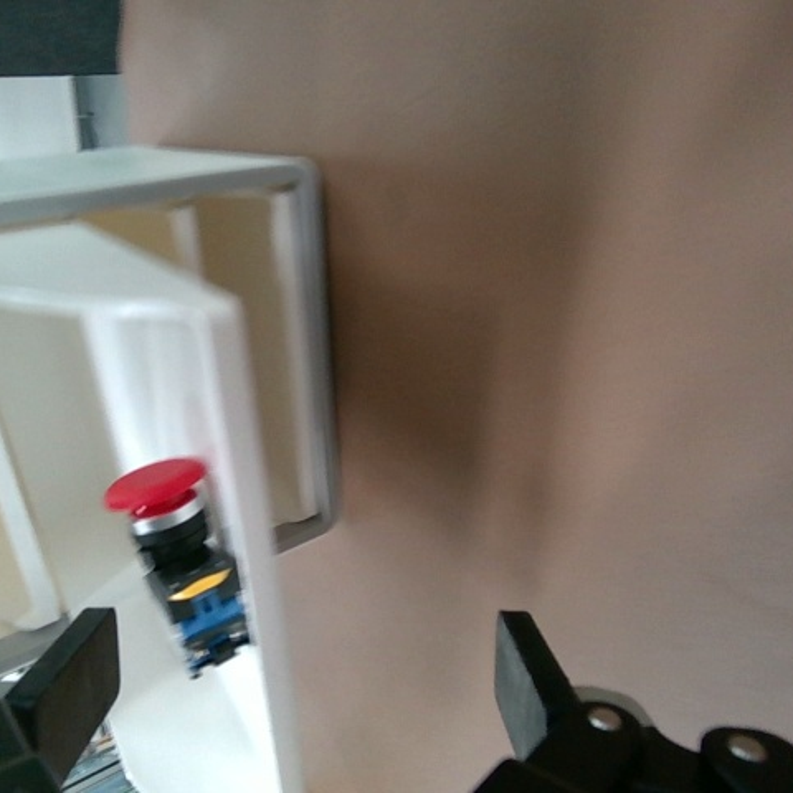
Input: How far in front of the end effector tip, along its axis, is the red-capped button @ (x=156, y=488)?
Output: 108 millimeters.
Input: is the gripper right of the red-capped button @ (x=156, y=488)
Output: Yes.
